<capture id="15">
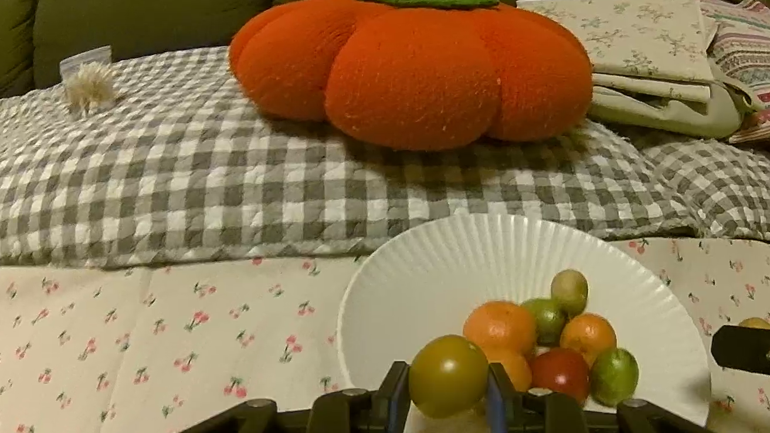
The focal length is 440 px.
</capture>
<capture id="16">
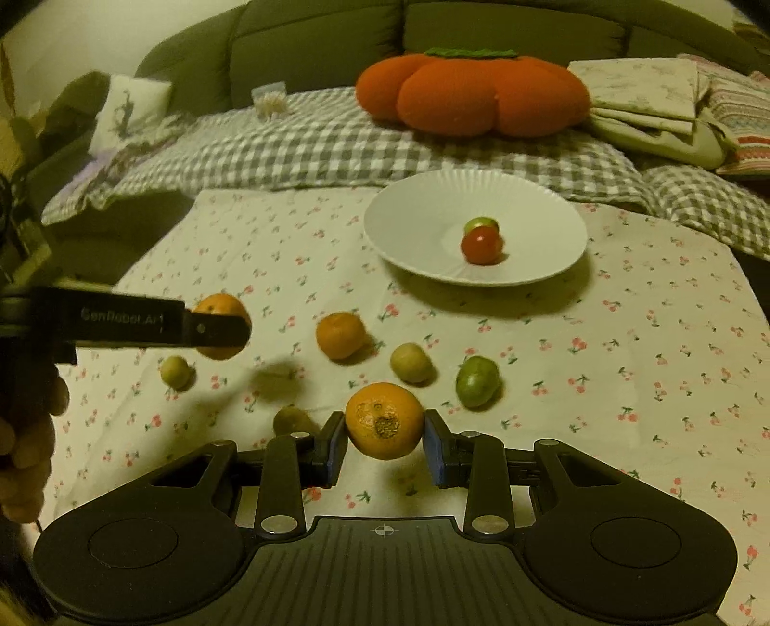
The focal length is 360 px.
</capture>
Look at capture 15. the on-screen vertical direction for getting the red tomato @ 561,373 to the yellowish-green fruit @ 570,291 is up
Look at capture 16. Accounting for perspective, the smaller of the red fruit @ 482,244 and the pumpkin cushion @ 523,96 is the red fruit.
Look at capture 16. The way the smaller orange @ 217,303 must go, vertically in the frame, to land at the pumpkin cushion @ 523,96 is up.
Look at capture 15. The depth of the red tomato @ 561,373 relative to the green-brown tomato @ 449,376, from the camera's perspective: farther.
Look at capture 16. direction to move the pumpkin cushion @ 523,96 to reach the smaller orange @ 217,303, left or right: left
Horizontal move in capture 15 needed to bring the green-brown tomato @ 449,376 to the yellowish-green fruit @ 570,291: right.
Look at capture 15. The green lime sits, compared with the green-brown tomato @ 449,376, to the right in the photo.
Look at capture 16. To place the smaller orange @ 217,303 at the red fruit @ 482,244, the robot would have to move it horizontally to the right in the image.
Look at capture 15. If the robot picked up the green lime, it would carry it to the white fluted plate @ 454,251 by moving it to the left in the frame.
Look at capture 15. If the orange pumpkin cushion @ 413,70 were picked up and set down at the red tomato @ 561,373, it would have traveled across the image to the right.
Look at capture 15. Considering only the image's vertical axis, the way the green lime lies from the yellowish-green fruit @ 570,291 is down.
